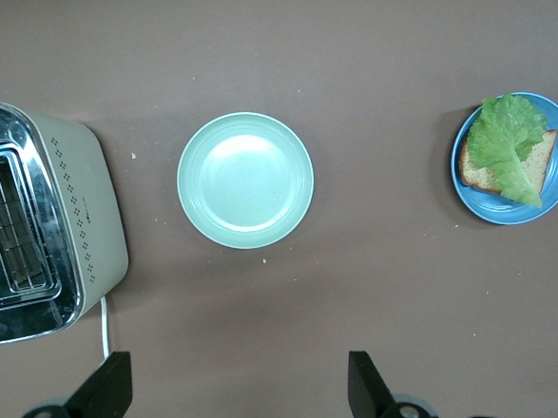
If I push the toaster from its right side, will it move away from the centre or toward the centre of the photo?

Away from the centre.

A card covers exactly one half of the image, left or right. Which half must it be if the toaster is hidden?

Left.

